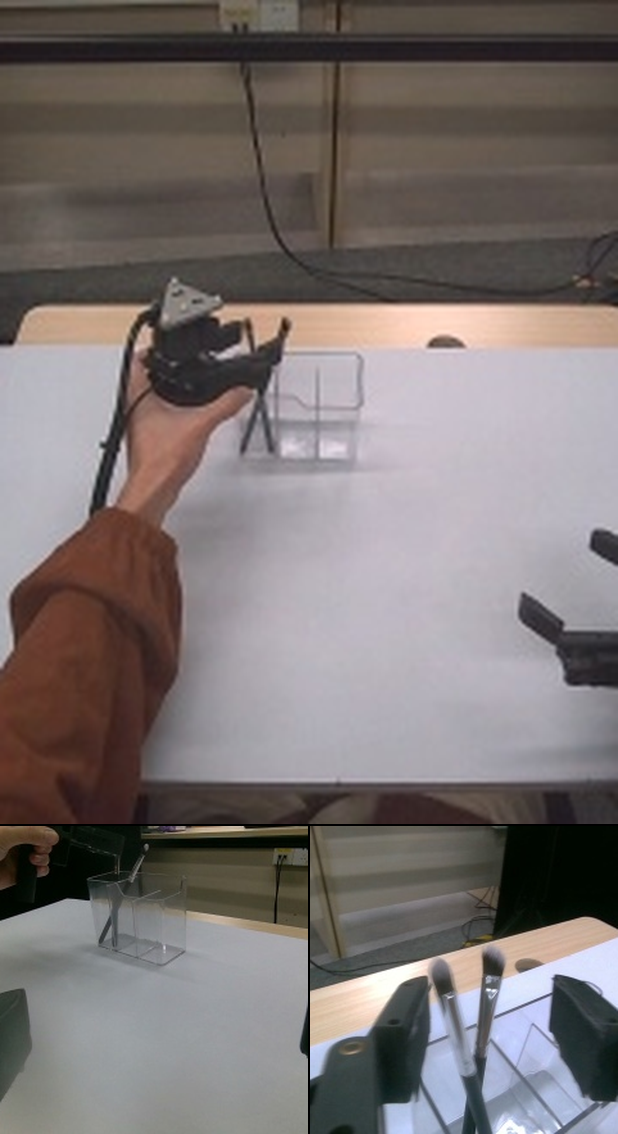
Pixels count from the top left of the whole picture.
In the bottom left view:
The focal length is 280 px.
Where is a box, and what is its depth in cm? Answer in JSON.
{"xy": [139, 916], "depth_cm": 34.0}
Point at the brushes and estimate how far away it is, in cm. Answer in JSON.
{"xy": [121, 897], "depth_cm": 34.5}
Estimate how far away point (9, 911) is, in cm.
82.1
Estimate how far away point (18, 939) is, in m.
0.483
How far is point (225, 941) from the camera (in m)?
0.407
